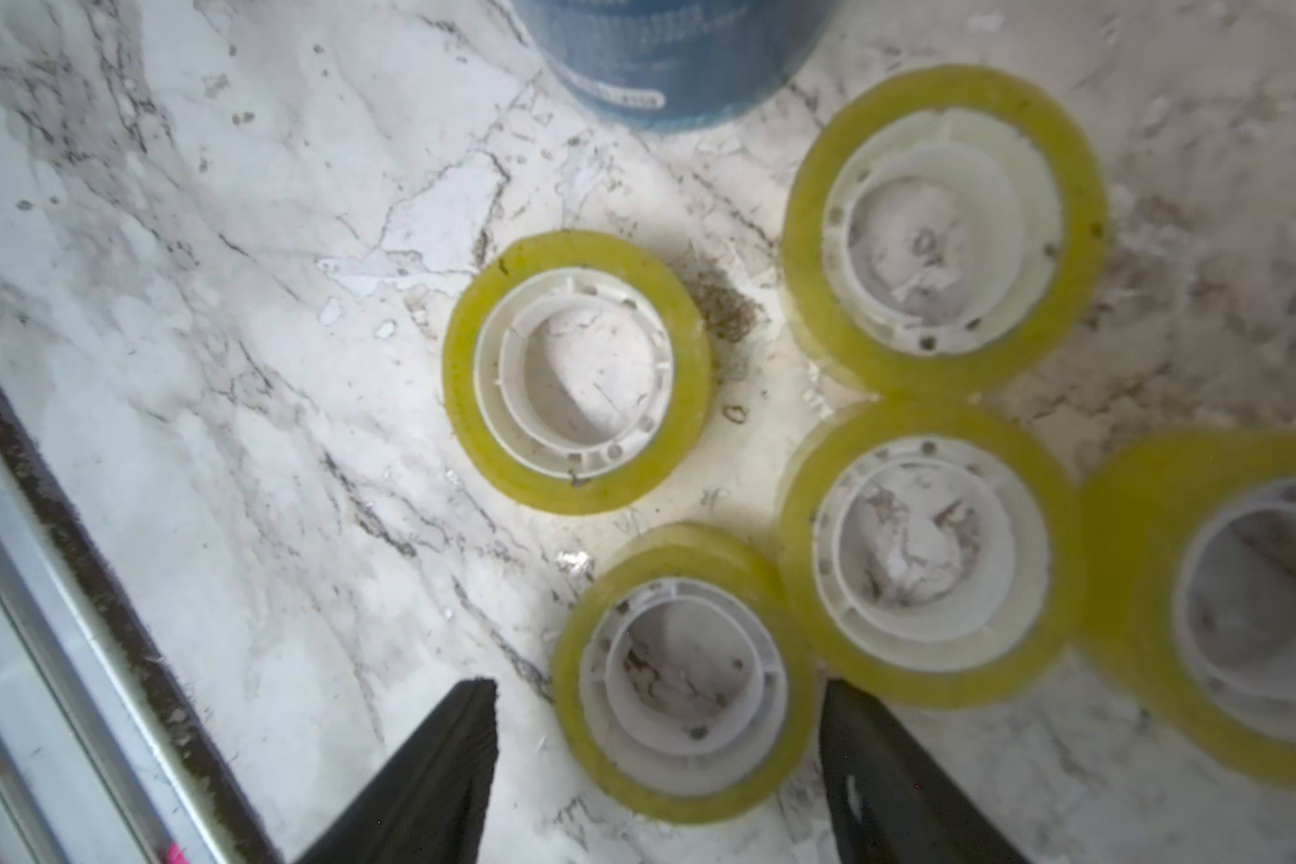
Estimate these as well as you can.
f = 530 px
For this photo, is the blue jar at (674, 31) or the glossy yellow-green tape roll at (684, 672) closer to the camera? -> the blue jar
